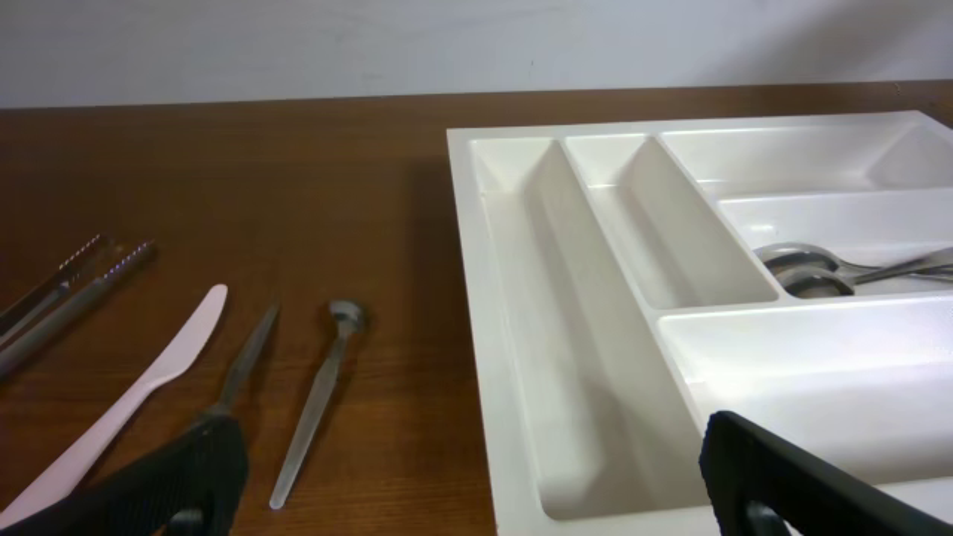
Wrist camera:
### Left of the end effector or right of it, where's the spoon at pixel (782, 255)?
Right.

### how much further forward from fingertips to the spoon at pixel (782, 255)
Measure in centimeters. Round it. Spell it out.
Twenty-five centimetres.

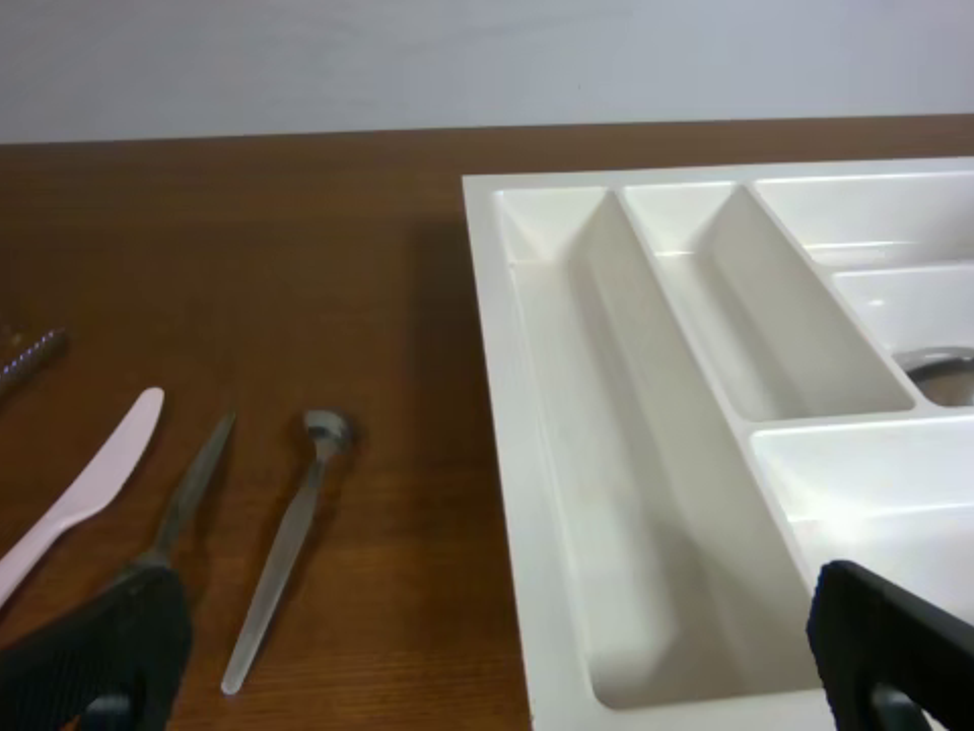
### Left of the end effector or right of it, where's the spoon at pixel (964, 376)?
Right.

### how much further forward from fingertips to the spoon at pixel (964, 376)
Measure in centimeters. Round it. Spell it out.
Twenty-two centimetres.

